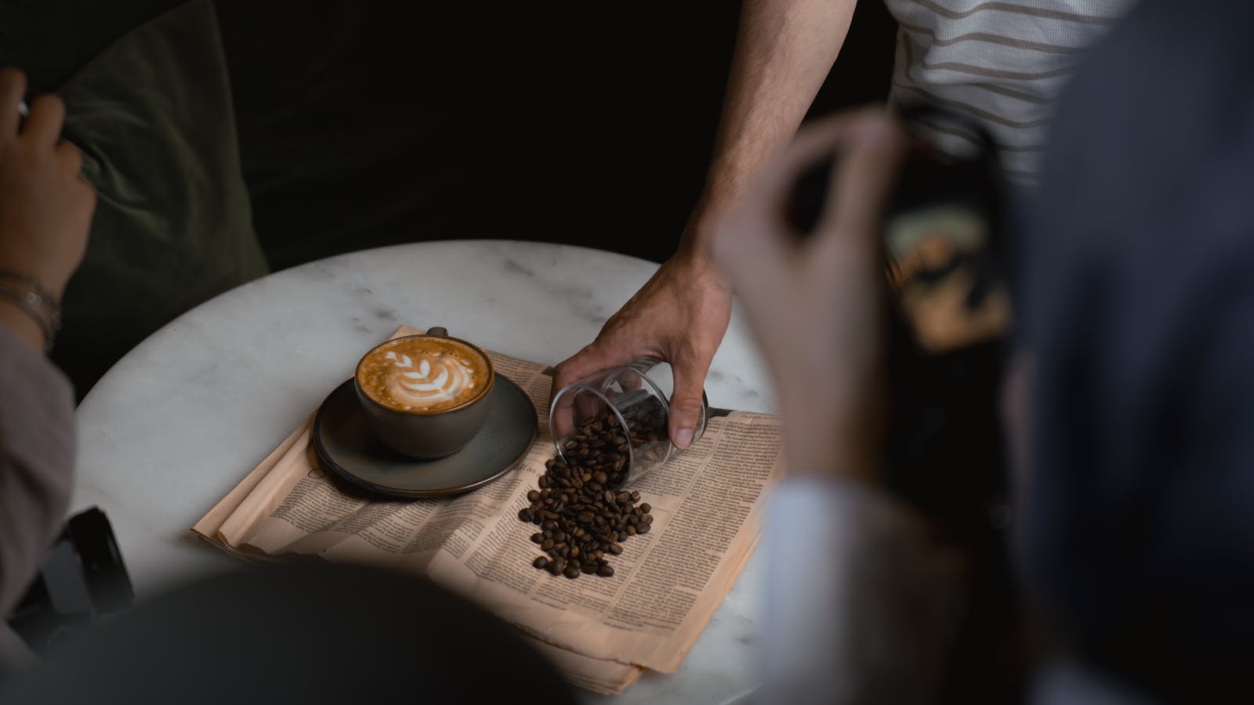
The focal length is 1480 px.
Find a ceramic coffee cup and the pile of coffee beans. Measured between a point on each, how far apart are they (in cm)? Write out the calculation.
Ceramic coffee cup: pixel (425, 393), depth ≈ 97.5 cm
Pile of coffee beans: pixel (582, 519), depth ≈ 94.5 cm
Offset in the image plane ≈ 13.1 cm
Depth offset = 97.5 - 94.5 = 3.0 cm
Straight-line distance = √(offset in the image plane² + depth offset²) = √(13.1² + 3.0²) = 13.4 cm
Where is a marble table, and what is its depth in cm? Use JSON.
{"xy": [317, 346], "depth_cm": 111.0}
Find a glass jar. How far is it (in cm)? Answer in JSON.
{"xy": [618, 421], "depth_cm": 99.6}
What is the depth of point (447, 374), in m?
0.99
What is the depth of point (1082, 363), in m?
0.45
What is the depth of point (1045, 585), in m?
0.46
